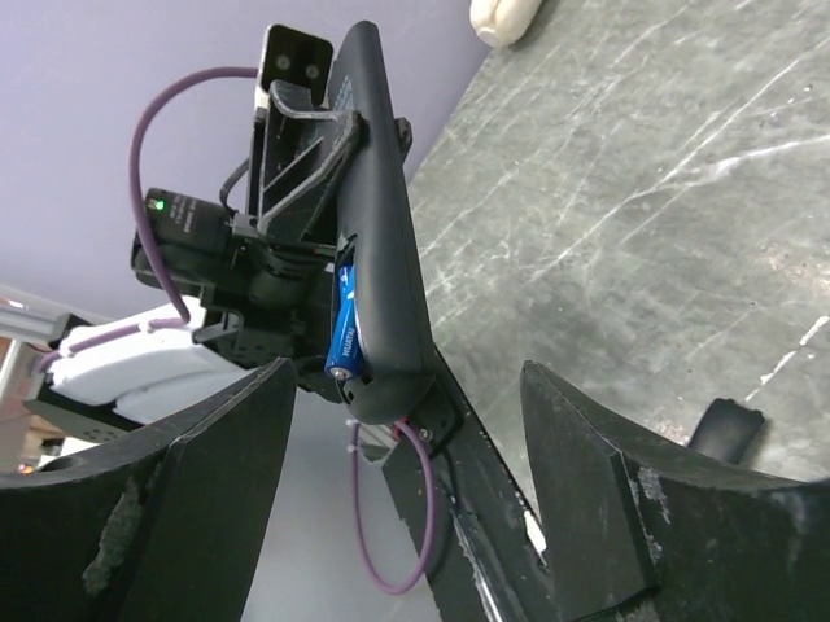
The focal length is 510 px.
Q: Tell me whether the jaws would still fall short of the remote located at (383,246) once pushed 2 cm along their axis. Answer in JSON.
A: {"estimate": true}
Q: Left of the end effector or right of it, where's the battery located at (345,324)? Answer in JSON.
A: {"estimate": "left"}
Q: Is my end effector aligned on the remote located at (383,246) inside 2.7 cm? Answer in JSON.
A: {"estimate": true}
Q: What's the forward offset of the battery located at (345,324) from the fingertips along the tool axis in cm? Answer in JSON.
A: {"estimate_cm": 2.2}
